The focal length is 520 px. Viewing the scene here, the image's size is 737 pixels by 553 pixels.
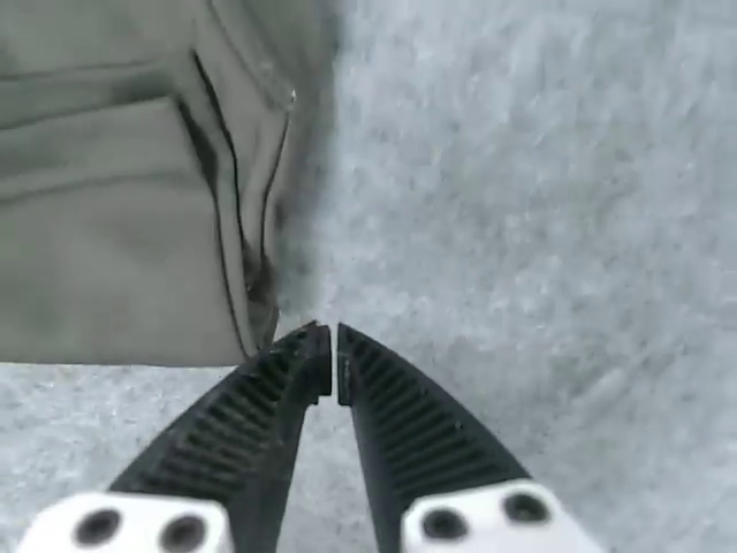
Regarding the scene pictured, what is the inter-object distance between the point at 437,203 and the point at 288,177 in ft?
0.145

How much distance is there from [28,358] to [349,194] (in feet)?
0.348

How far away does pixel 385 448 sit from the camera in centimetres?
9.1

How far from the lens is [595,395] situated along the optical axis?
7.04 inches

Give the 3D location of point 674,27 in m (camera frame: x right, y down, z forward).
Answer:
(0.089, -0.069, 0.149)

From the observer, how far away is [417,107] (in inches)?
5.80

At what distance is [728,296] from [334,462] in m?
0.142

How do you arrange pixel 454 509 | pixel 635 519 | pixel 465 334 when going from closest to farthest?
pixel 454 509, pixel 465 334, pixel 635 519

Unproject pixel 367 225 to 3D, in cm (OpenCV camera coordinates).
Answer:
(0.2, -1.3, 15.5)

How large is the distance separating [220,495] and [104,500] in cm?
1.6

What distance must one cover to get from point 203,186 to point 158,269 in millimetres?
28

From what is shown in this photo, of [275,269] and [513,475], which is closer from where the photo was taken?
[513,475]

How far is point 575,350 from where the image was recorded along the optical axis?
0.569ft

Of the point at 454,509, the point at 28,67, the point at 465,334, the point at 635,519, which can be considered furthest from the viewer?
the point at 635,519

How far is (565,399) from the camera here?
0.178m

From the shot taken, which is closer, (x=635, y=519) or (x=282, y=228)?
(x=282, y=228)

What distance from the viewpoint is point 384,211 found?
0.507 ft

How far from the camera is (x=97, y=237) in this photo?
0.147m

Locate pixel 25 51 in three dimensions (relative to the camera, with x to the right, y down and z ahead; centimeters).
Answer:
(-8.6, -5.6, 13.4)

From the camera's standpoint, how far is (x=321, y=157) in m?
0.148

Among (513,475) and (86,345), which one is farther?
(86,345)

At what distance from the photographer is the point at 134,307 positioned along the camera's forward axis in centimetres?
15.3

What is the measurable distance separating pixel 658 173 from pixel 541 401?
0.081m
